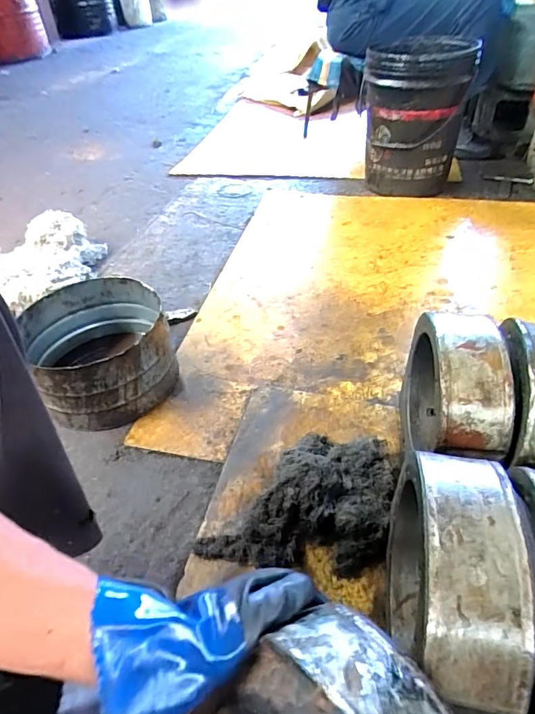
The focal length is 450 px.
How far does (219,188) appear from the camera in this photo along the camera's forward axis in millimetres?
1563

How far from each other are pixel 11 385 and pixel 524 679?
45.2 cm

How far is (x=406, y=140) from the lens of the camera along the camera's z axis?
1.291 meters

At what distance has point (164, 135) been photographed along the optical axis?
199.9 cm

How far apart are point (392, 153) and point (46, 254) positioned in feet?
3.271

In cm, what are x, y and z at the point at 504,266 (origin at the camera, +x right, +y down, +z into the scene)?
(57.7, -22.0, 110.8)

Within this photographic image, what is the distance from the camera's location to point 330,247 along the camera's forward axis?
1.224m

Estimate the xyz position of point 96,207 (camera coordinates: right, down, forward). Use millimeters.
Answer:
(-582, -508, 1540)

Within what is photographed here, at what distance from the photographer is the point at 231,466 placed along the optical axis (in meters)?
0.718

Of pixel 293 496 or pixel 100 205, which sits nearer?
pixel 293 496

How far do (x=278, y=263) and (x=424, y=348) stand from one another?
0.604 metres

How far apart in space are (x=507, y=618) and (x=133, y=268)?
43.68 inches

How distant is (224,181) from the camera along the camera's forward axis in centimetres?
160.8

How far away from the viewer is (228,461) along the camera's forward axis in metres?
0.726

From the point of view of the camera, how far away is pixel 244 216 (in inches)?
54.22

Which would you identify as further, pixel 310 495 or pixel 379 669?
pixel 310 495

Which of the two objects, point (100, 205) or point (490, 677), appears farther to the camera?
point (100, 205)

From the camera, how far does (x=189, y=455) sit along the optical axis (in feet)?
2.430

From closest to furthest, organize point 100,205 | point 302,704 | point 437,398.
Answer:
point 302,704 → point 437,398 → point 100,205

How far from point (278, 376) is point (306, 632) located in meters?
0.554

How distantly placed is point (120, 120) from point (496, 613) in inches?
100.54

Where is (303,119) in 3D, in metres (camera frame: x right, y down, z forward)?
(0.159, -1.051, 2.007)

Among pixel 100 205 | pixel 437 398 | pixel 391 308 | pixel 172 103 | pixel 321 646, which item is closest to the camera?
pixel 321 646
